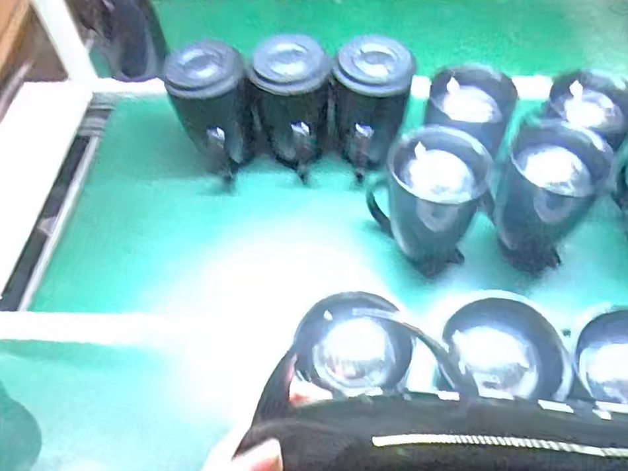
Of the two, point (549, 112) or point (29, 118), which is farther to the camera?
point (29, 118)

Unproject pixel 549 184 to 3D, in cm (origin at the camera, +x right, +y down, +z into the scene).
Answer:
(30.5, -6.5, 68.9)

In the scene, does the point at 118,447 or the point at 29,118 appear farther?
the point at 29,118

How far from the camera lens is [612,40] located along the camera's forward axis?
104.6 cm

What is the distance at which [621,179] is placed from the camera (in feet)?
2.603

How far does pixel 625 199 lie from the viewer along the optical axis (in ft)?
2.613

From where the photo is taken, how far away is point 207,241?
2.687 feet

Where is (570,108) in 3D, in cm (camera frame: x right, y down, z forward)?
(36.5, -18.1, 75.6)

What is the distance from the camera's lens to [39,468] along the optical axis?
2.048 ft

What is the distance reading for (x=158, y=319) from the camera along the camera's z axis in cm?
78.1

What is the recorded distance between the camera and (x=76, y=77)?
1009mm

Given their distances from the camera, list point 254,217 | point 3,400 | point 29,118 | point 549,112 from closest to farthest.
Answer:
point 3,400 → point 549,112 → point 254,217 → point 29,118

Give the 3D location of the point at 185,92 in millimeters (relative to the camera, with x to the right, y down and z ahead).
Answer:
(-184, -204, 762)

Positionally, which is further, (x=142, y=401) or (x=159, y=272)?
(x=159, y=272)

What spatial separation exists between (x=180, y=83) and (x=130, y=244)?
25.2 cm

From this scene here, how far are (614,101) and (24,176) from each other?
0.912m

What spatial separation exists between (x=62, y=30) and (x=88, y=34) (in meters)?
0.045

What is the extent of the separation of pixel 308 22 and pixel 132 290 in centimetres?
61.8

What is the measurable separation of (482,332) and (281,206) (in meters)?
0.396

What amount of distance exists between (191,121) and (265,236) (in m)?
0.206

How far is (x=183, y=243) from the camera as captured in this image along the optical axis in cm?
81.7

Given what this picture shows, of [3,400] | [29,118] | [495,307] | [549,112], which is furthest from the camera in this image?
[29,118]

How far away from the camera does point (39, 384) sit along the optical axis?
0.685 metres
